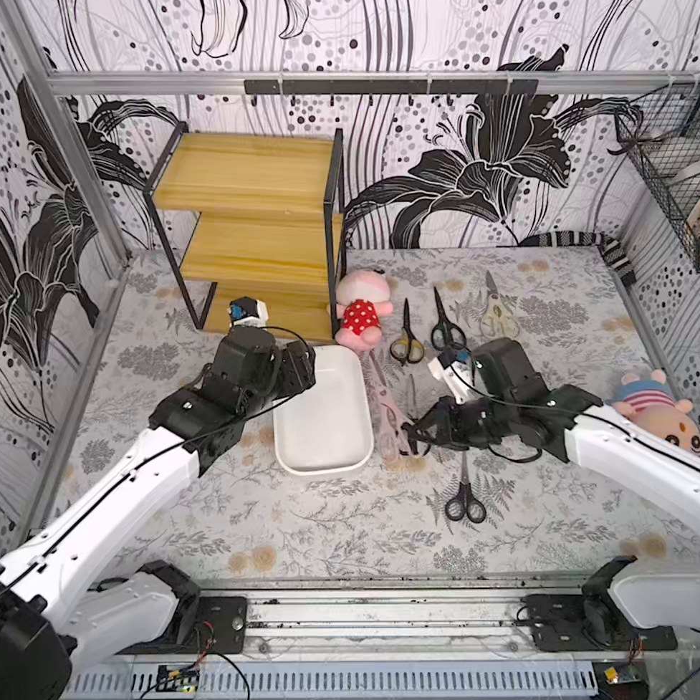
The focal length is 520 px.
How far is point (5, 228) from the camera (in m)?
0.856
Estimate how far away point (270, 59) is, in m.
0.930
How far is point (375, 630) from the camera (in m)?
0.755
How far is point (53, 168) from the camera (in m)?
0.989
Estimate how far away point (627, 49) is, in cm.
91.6
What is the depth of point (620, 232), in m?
1.230
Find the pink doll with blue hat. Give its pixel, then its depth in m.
(650, 403), 0.913 m
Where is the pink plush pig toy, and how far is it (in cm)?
(362, 297), 107.5 cm
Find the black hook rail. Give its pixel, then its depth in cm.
(252, 86), 91.9 cm
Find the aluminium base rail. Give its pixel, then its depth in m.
(279, 623), 0.768 m
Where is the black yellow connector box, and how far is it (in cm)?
(616, 684), 72.6 cm
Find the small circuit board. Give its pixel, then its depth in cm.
(180, 681), 73.9 cm
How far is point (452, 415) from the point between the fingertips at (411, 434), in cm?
10.7
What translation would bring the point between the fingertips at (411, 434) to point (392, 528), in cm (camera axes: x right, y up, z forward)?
-2.6, -15.9, 3.1
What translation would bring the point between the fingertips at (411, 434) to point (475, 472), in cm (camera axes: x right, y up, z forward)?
12.1, -8.8, 8.8
